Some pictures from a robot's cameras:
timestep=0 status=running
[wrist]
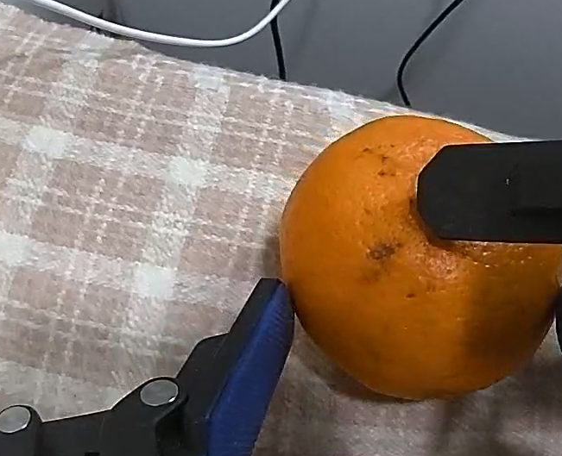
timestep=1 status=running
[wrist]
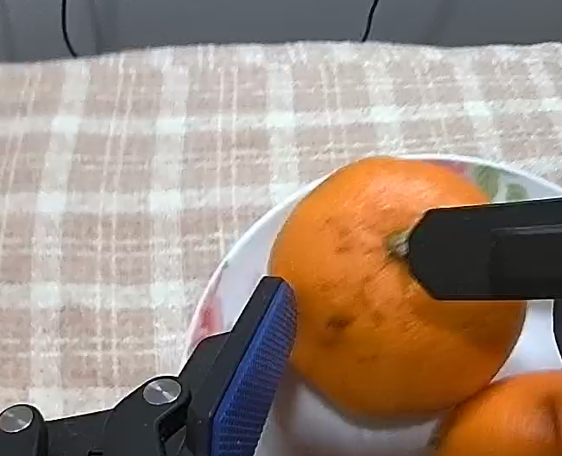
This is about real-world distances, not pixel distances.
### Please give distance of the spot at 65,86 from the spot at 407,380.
198 mm

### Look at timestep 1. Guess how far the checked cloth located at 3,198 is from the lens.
203 mm

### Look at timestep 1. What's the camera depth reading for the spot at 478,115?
245 mm

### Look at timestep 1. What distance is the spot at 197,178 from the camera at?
216 mm

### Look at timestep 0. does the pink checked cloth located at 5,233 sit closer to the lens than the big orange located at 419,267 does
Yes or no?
no

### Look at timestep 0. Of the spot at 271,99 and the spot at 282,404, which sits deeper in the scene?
the spot at 271,99

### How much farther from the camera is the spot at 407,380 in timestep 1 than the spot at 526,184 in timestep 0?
43 mm

